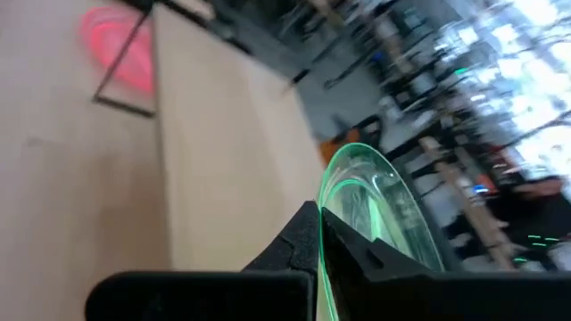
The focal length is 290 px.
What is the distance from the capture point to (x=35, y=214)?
24.1cm

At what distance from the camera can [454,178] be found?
2.29 metres

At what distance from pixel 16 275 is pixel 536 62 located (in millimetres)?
4047

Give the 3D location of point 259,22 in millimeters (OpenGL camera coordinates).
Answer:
(-313, 1574, -3253)

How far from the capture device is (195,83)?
24.3 cm

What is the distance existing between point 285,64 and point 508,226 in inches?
101.68

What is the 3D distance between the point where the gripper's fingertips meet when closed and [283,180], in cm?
15.2

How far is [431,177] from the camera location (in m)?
2.71

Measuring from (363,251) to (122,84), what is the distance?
41.2 cm

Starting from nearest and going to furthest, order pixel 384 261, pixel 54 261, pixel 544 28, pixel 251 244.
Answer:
pixel 384 261 → pixel 251 244 → pixel 54 261 → pixel 544 28

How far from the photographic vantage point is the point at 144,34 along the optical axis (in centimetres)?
45.9

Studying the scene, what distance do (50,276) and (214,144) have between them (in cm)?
16.9

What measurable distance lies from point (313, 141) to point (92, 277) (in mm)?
258

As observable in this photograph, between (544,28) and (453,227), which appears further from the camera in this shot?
(544,28)

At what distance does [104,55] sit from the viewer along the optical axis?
0.38 m

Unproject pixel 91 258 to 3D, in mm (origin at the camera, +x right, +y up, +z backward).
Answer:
(-174, -86, -254)

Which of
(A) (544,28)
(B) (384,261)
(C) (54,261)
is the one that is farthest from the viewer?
(A) (544,28)

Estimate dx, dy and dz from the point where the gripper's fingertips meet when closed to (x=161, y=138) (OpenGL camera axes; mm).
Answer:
(-94, 34, -82)

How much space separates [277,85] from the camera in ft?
1.20

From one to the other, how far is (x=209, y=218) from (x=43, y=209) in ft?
0.57

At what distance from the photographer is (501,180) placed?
99.53 inches

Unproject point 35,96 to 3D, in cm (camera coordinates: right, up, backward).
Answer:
(-25.6, 6.6, -29.1)

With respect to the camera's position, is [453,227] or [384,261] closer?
[384,261]

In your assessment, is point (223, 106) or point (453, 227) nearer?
point (223, 106)

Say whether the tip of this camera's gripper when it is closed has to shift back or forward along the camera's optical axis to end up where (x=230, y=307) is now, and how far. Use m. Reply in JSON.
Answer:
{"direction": "back", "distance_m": 0.072}

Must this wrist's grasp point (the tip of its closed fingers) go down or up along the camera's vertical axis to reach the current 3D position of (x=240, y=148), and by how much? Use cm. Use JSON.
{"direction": "up", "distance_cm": 3.0}

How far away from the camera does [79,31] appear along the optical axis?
373 millimetres
